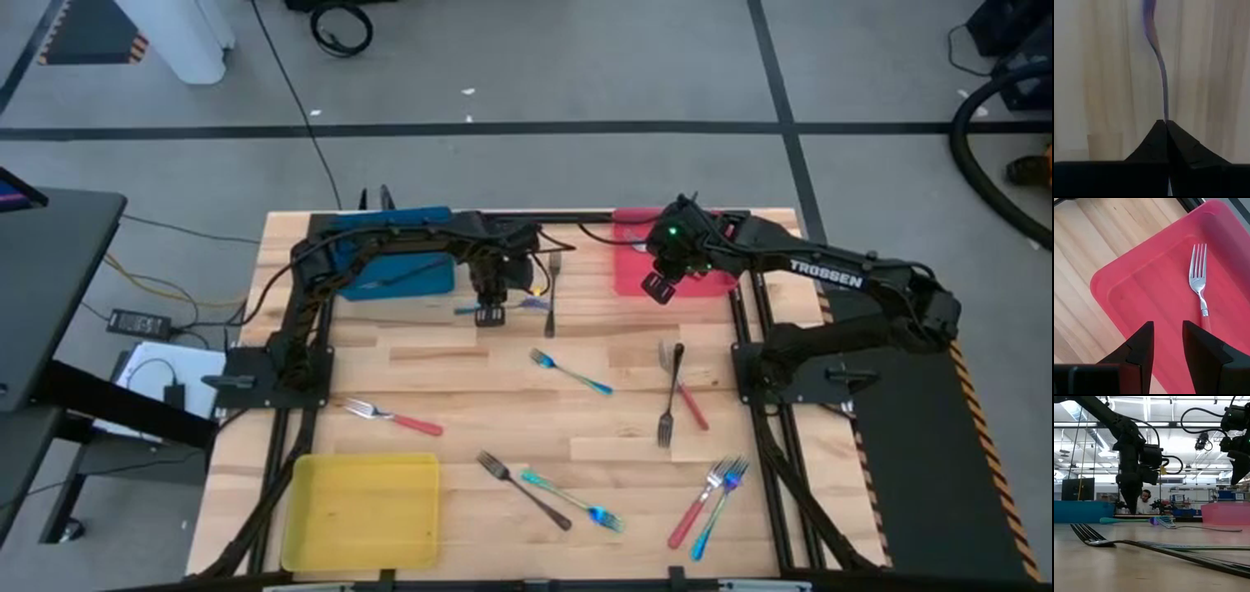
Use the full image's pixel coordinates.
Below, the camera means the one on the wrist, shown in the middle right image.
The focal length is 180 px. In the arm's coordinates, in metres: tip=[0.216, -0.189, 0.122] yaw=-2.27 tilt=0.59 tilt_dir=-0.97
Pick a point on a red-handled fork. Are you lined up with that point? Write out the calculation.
Red-handled fork: pixel (1200, 291)
Where the gripper would land: (1144, 330)
Error right in the picture ≈ 0.078 m
Error up in the picture ≈ 0.055 m
Picture right, in the arm's axes = (cos(yaw), sin(yaw)) = (cos(-2.27), sin(-2.27)) = (-0.644, -0.765)
Picture up, in the arm's axes = (-sin(yaw), cos(yaw)) = (0.765, -0.644)
Move = error right × picture right + error up × picture up = 0.078 × (-0.644, -0.765) + 0.055 × (0.765, -0.644) = (-0.008, -0.095) m
Goal = tip + move = (0.216, -0.189) + (-0.008, -0.095) = (0.208, -0.284) m
Length of the move = √((-0.008)² + (-0.095)²) = 0.095 m
Lined up (within 0.02 m)? 0.095 ≥ 0.02, so no
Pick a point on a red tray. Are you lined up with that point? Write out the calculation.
Red tray: pixel (1143, 279)
Where the gripper would land: (1144, 330)
Error right in the picture ≈ -0.003 m
Error up in the picture ≈ 0.069 m
Picture right, in the arm's axes = (cos(yaw), sin(yaw)) = (cos(-2.27), sin(-2.27)) = (-0.644, -0.765)
Picture up, in the arm's axes = (-sin(yaw), cos(yaw)) = (0.765, -0.644)
Move = error right × picture right + error up × picture up = -0.003 × (-0.644, -0.765) + 0.069 × (0.765, -0.644) = (0.055, -0.042) m
Goal = tip + move = (0.216, -0.189) + (0.055, -0.042) = (0.271, -0.231) m
Length of the move = √(0.055² + (-0.042)²) = 0.069 m
Lined up (within 0.02 m)? 0.069 ≥ 0.02, so no
